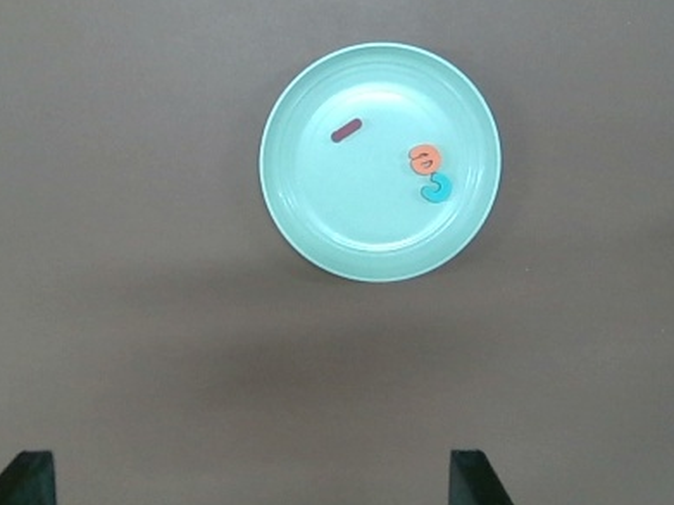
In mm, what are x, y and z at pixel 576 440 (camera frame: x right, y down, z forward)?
(217, 170, 630)

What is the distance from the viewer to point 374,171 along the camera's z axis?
568 millimetres

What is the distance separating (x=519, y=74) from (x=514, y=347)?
0.781ft

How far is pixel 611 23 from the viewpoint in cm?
55.5

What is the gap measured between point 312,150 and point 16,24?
0.901 feet

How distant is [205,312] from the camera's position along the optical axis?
0.596 meters

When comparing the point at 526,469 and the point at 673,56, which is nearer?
the point at 673,56

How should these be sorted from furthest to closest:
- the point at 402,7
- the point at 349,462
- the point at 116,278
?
the point at 349,462 > the point at 116,278 > the point at 402,7

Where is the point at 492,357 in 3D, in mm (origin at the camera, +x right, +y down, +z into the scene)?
(138, 93, 612)

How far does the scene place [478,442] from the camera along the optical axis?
62.7cm

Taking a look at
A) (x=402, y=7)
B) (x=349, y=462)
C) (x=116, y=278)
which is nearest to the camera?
(x=402, y=7)

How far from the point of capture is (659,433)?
631mm

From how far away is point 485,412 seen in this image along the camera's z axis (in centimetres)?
62.2

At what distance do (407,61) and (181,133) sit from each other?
0.655 feet

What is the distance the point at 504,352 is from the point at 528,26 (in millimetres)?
282

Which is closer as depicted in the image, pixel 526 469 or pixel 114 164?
pixel 114 164

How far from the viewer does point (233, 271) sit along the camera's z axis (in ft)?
1.934

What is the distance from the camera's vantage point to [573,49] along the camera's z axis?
0.559 meters

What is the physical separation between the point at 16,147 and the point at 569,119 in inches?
18.78

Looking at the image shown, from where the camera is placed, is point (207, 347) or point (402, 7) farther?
point (207, 347)

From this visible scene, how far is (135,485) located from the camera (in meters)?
0.629

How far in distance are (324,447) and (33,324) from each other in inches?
11.36

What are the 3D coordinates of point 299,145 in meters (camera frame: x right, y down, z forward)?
(-0.032, -0.091, 0.560)
